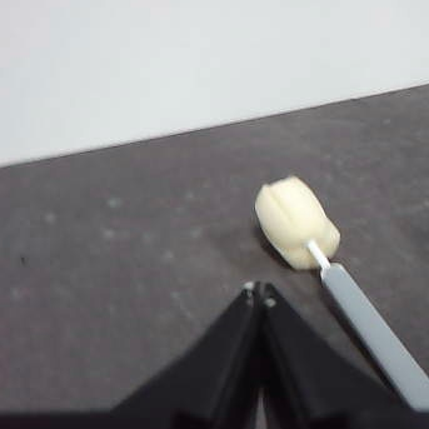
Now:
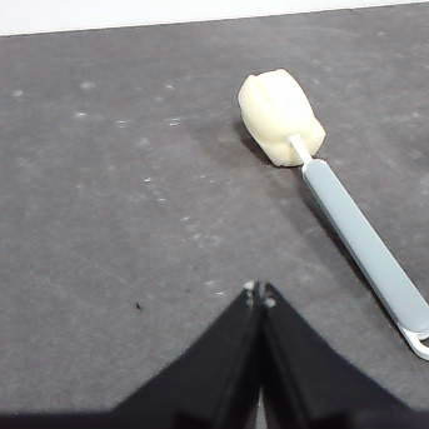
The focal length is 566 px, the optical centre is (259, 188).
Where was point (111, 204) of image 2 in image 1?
[141, 324]
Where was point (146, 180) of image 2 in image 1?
[174, 296]
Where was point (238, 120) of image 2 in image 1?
[256, 226]
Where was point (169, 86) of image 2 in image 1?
[190, 196]
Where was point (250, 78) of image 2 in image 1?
[264, 187]
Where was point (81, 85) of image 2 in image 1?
[109, 203]
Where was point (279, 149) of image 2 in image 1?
[297, 255]
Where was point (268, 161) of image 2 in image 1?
[288, 267]
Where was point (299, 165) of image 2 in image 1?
[318, 269]
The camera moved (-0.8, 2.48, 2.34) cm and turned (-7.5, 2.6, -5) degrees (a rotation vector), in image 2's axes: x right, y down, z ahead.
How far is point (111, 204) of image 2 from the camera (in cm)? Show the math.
Match in image 1: (141, 324)
Lens distortion: small
Without the rotation = (141, 324) rotated by (7.5, -2.6, 5) degrees = (109, 237)
Disparity in y = 237 − 204 = 33 px
Pixels from centre = 237 − 188 = 49 px
Depth = (focal length × move down − pixels from centre × move ahead) ÷ disparity = (566 × 2.48 − 49 × 2.34) ÷ 33 = (1403.68 − 114.66) ÷ 33 = 1289.02 ÷ 33 = 39.1 cm
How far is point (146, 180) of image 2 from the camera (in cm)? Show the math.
Match in image 1: (174, 296)
Lens distortion: small
Without the rotation = (174, 296) rotated by (7.5, -2.6, 5) degrees = (143, 212)
Disparity in y = 212 − 180 = 32 px
Pixels from centre = 212 − 188 = 24 px
Depth = (focal length × move down − pixels from centre × move ahead) ÷ disparity = (566 × 2.48 − 24 × 2.34) ÷ 32 = (1403.68 − 56.16) ÷ 32 = 1347.52 ÷ 32 = 42.1 cm
